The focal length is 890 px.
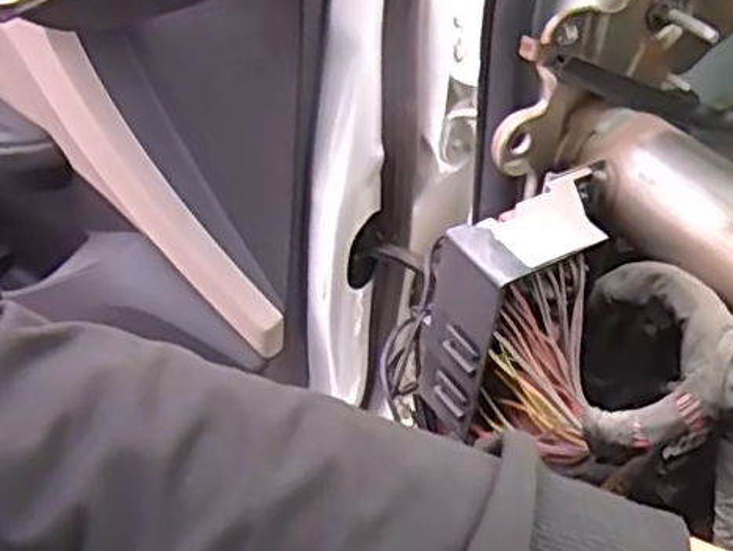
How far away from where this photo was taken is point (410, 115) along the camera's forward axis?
617 mm

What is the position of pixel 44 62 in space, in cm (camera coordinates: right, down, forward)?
(-20.5, -13.8, 61.6)

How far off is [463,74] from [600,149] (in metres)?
0.170

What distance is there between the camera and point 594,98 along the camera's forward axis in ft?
1.626

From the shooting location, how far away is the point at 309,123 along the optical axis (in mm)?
599

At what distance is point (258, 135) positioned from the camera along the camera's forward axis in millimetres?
662

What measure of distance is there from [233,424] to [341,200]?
35.1 cm

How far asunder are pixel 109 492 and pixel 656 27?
388 millimetres

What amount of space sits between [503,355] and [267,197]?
1.022 feet

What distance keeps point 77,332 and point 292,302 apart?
0.385m

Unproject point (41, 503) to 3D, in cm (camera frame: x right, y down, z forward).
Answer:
(-9.4, 6.7, 27.7)

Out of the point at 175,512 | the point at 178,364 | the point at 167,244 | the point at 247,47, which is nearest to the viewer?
the point at 175,512

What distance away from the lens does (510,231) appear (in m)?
0.432

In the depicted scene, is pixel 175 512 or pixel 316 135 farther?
pixel 316 135

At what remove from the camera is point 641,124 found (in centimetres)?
48.4

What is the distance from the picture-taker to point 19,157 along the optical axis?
2.406 feet

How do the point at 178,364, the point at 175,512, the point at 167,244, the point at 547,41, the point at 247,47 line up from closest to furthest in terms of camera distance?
the point at 175,512 < the point at 178,364 < the point at 547,41 < the point at 247,47 < the point at 167,244

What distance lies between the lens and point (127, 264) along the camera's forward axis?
745mm

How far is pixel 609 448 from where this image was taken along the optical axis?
1.375 ft

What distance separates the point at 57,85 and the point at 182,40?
9.8 cm

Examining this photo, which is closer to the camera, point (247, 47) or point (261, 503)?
point (261, 503)

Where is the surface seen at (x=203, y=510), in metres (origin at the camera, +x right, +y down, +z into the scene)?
(-0.049, 0.073, 0.285)
